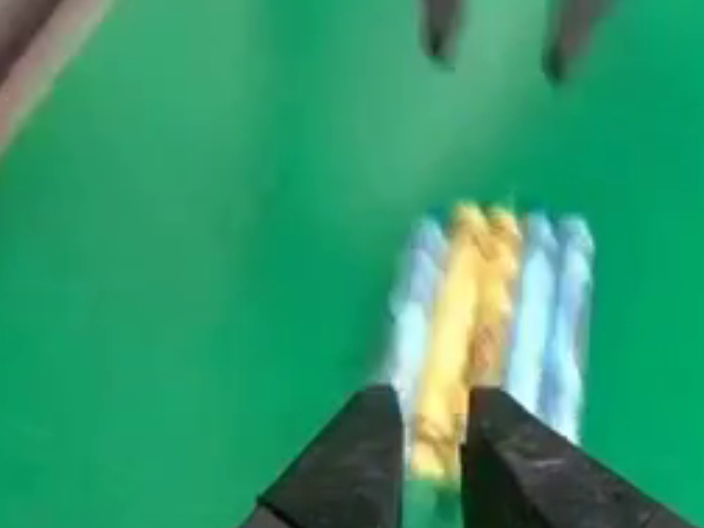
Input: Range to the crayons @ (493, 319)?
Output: 20.6 centimetres.
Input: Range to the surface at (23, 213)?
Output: 24.4 centimetres.
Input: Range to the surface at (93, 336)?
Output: 21.3 centimetres.
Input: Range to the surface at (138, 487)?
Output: 18.4 centimetres.
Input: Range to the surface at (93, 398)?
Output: 20.0 centimetres.
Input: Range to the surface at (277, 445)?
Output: 19.1 centimetres.
